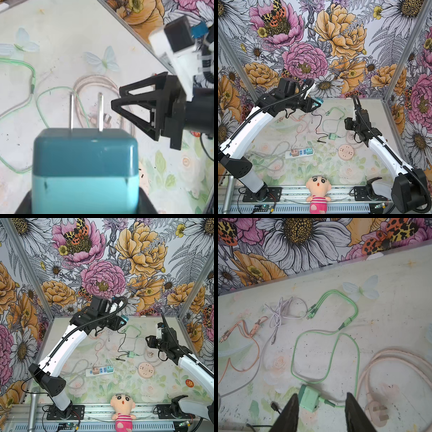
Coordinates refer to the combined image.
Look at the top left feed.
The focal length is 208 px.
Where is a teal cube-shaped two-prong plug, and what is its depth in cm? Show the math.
Location: (84, 178)
Opposite edges: (32, 193), (138, 194)
Span in pixels = √((138 - 32)² + (194 - 193)²) = 106 px
Physical span ≈ 3.9 cm
Depth = focal length · physical span / span in pixels = 208 · 3.9 / 106 = 7.7 cm
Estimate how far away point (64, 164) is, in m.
0.075
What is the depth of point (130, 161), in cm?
7.7
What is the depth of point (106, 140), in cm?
7.7
